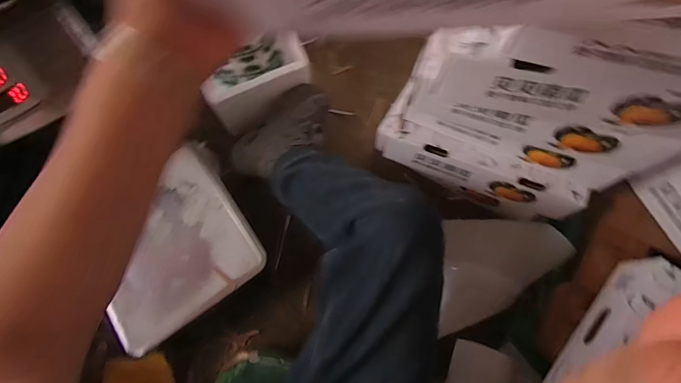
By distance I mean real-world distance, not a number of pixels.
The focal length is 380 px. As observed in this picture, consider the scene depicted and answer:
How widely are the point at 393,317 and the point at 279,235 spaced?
1.285 ft

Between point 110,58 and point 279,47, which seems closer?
point 110,58

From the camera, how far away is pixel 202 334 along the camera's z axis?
28.66 inches

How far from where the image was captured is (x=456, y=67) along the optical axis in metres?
0.463

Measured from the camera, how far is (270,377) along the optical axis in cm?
59.7

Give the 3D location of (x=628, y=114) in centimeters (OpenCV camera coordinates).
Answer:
(34.3, -9.2, 47.1)

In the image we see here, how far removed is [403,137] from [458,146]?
97 millimetres

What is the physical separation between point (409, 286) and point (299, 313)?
14.17 inches

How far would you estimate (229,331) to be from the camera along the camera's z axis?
0.749m

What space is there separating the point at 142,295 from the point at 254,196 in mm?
289

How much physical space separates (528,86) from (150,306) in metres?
0.715

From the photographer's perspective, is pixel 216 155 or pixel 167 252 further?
pixel 216 155

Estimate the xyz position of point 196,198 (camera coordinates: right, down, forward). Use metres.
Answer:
(-0.292, 0.014, 0.758)

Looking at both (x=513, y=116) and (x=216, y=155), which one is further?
(x=216, y=155)

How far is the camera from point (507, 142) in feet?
2.138

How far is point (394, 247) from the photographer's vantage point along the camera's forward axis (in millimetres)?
486

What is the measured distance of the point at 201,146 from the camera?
88.3 centimetres

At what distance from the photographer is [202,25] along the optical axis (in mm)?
211

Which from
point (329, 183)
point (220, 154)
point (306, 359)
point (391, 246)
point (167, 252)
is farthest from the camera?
point (220, 154)

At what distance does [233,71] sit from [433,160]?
0.546 m

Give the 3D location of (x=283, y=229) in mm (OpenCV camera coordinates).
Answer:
(-125, 82, 819)

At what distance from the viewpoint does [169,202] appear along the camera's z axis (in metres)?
0.749

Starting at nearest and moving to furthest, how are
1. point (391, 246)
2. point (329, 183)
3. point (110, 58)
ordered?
point (110, 58)
point (391, 246)
point (329, 183)
